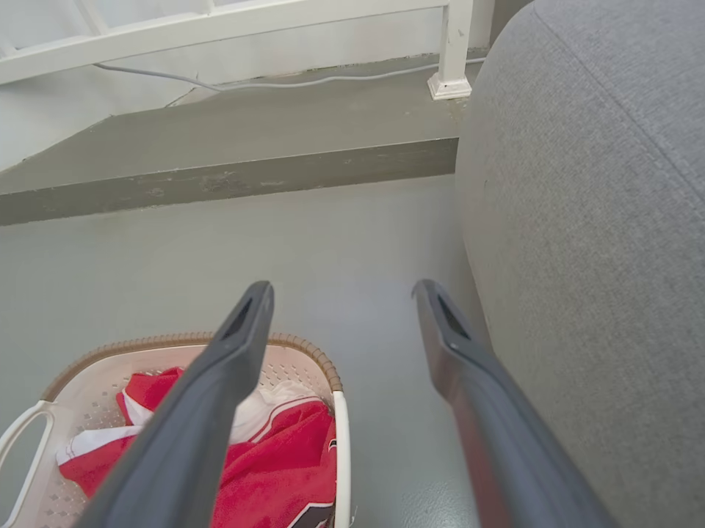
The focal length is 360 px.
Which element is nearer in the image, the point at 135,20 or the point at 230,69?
the point at 135,20

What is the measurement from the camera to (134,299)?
524 millimetres

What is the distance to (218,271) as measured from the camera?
21.21 inches

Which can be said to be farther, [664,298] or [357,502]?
[357,502]

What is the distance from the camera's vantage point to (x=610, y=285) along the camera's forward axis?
0.172m

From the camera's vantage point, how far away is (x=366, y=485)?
1.132 ft

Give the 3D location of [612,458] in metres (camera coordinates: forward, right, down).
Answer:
(0.166, 0.118, 0.089)

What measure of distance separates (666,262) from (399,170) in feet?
1.608

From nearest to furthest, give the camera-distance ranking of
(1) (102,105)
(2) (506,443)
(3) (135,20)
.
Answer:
(2) (506,443) → (3) (135,20) → (1) (102,105)

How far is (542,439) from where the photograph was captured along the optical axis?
0.063 m

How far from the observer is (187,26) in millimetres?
539

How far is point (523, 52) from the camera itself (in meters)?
0.269

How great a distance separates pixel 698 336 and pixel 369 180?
53.1cm

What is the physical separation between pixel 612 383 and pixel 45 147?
0.983 metres

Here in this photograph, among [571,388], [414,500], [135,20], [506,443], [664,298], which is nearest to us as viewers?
[506,443]

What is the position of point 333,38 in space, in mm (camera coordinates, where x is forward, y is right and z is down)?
(769, -40, -490)

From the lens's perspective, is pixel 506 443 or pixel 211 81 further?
pixel 211 81

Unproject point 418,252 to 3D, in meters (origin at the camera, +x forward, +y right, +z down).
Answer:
(0.522, 0.095, -0.016)

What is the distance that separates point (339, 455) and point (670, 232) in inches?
8.47

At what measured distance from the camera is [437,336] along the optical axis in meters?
0.087

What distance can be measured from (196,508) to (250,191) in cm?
62.3

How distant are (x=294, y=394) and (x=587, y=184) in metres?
0.301

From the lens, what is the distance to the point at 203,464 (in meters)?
0.063
